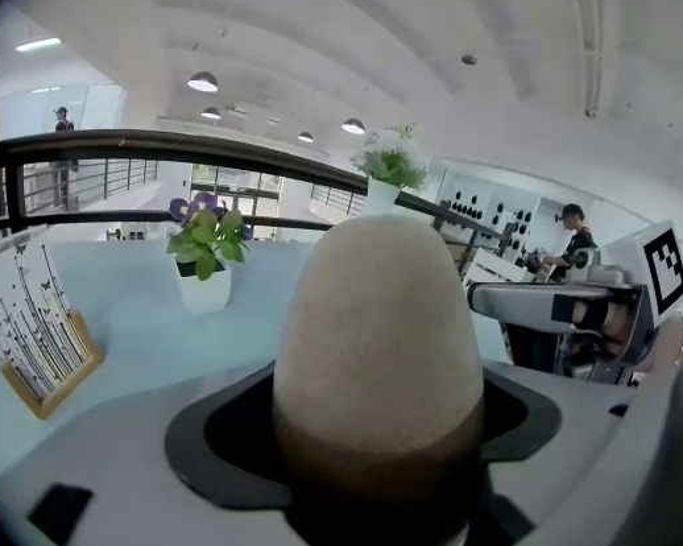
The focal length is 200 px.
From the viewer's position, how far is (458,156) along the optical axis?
3.05m

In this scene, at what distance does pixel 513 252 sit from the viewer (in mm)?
3468

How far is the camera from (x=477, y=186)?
3900mm

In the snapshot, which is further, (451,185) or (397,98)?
(451,185)

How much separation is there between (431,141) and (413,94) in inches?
50.04

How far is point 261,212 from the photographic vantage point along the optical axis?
6756 millimetres

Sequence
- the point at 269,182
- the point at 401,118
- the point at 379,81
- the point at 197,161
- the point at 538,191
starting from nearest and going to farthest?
the point at 197,161 < the point at 538,191 < the point at 379,81 < the point at 401,118 < the point at 269,182

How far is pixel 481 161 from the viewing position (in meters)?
2.70

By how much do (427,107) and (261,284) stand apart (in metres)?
5.11

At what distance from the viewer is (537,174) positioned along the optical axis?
1.99m

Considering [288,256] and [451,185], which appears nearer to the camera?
[288,256]

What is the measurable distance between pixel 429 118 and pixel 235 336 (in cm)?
506.6

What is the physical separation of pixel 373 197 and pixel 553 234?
16.608 feet

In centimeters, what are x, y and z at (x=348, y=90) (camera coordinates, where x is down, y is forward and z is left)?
(-443.4, 377.3, -2.5)

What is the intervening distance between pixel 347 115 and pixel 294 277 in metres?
6.56

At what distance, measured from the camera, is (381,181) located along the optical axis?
39.6cm

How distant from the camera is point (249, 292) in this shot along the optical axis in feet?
1.10

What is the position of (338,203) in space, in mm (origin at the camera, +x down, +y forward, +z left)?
(-2269, 6321, 141)

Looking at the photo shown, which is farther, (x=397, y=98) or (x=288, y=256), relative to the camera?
(x=397, y=98)

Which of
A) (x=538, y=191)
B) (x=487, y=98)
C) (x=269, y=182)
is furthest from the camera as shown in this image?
(x=269, y=182)

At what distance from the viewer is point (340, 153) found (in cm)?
598.4

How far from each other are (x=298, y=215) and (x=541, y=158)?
7.00 metres

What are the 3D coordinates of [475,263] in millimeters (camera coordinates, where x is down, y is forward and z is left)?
(-61, 1193, -926)
